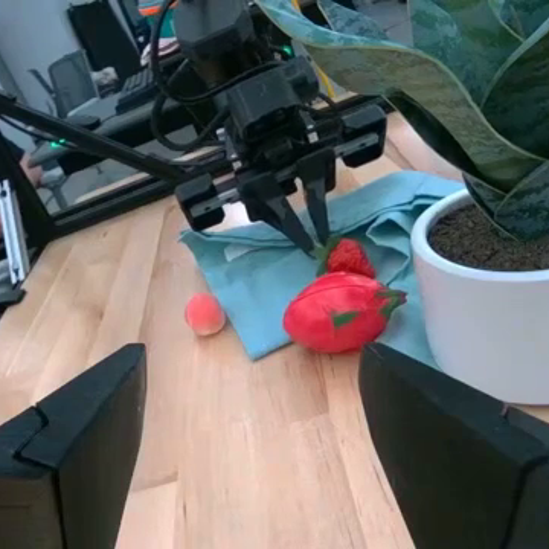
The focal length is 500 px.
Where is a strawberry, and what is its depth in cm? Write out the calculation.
Location: (345, 253)
Endpoints: (317, 254), (368, 259)
Size in pixels = sqrt((368 - 317)^2 + (259 - 254)^2) = 51 px
Real size ≈ 4.1 cm
Distance = focal length * real size / size in pixels = 500 * 4.1 / 51 = 40.2 cm
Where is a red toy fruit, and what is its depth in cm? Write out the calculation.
Location: (337, 313)
Endpoints: (299, 296), (382, 331)
Size in pixels = sqrt((382 - 299)^2 + (331 - 296)^2) = 90 px
Real size ≈ 5.4 cm
Distance = focal length * real size / size in pixels = 500 * 5.4 / 90 = 30.0 cm
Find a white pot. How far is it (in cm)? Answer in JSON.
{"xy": [531, 330], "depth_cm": 21.1}
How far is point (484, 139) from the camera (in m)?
0.181
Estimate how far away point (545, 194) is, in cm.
20.2
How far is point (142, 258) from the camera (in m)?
0.578
